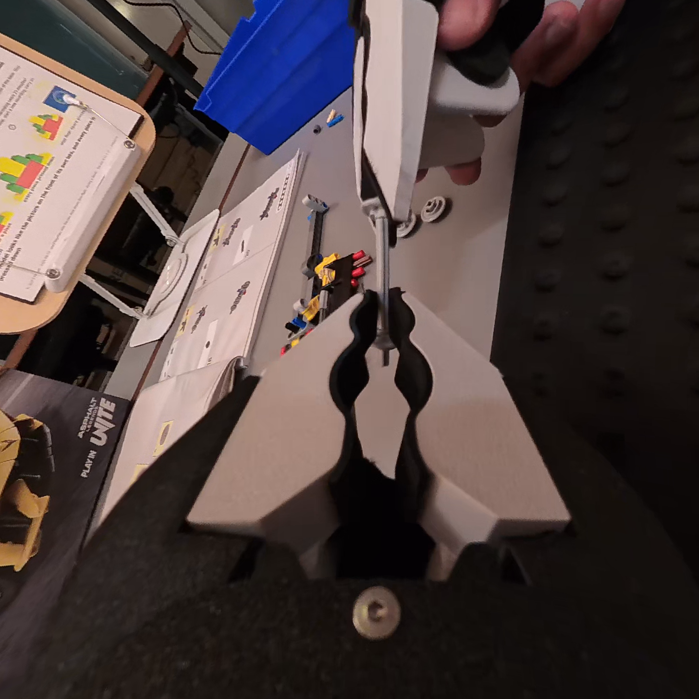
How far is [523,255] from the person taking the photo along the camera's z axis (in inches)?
6.32

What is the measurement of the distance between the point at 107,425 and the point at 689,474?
561 mm

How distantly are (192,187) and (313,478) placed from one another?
4.218 meters

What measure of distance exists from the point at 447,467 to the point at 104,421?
53.5cm

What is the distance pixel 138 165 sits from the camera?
53.6 centimetres

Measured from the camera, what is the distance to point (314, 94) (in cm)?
46.3

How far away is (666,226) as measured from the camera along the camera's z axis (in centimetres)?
12.3

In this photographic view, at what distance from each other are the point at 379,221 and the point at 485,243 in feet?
0.309

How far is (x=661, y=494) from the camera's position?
9.8 centimetres

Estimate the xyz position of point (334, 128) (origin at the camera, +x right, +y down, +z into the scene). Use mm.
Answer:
(-15, -245, 427)

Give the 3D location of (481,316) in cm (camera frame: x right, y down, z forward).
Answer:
(6.7, -1.7, 18.8)

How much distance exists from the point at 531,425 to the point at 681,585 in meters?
0.034

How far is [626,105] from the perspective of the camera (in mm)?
152

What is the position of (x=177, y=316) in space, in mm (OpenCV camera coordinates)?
(-232, -46, 551)

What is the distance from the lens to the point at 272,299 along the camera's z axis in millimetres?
366

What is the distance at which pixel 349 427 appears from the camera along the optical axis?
3.28 inches

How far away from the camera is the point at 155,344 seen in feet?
1.868

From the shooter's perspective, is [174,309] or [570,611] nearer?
[570,611]

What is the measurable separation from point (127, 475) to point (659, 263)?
46.8 cm

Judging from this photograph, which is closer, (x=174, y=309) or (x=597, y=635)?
(x=597, y=635)
